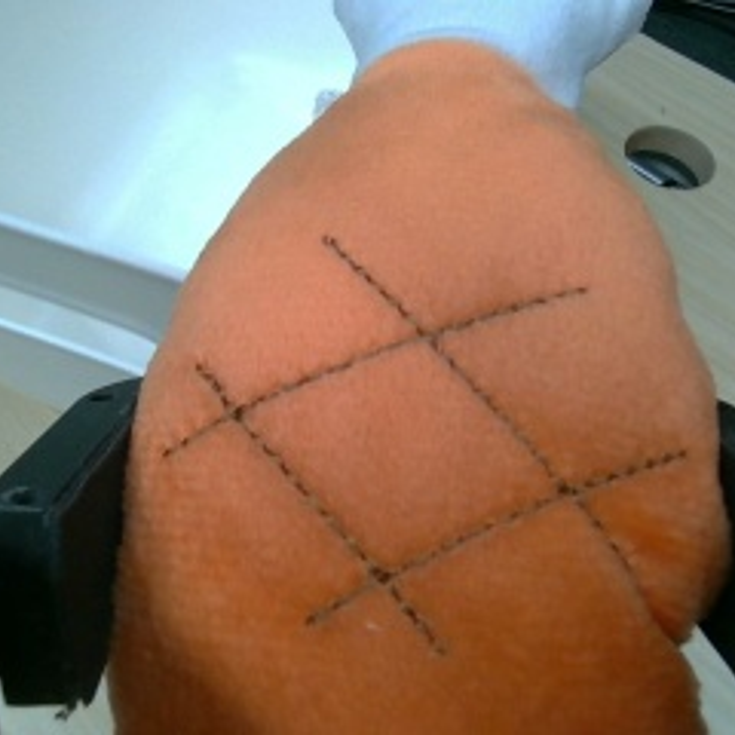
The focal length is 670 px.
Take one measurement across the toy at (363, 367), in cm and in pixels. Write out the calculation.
Physical size ≈ 6.2 cm
Edge pixels: (151, 367), (705, 367)
Size in pixels = 705 - 151 = 554 px
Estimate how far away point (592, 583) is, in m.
0.06
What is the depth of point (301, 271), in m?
0.07
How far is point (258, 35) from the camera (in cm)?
35.7
